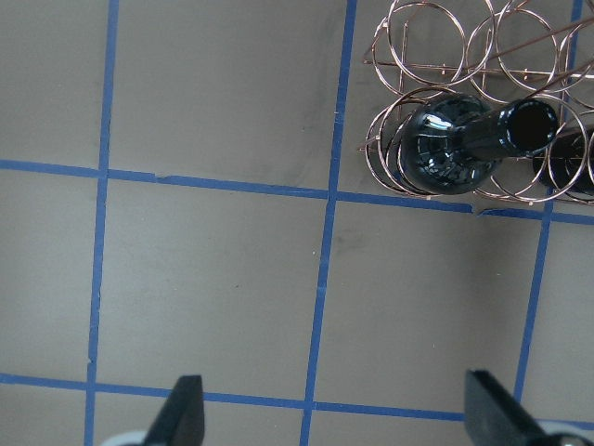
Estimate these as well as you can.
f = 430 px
(1) How far is the fingertip position from the bottle at column 457, row 139?
Solution: 17.8 centimeters
